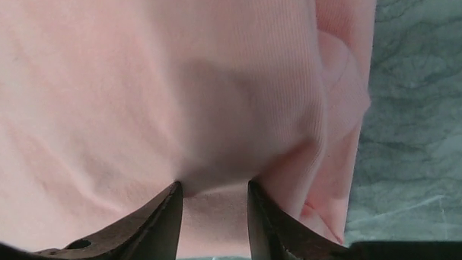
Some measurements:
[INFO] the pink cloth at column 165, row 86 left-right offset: Left 0.02 metres.
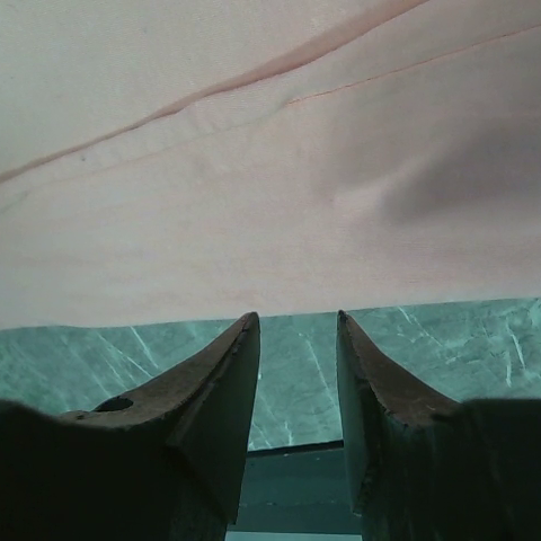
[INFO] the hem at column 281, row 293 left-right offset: Left 0.01 metres.
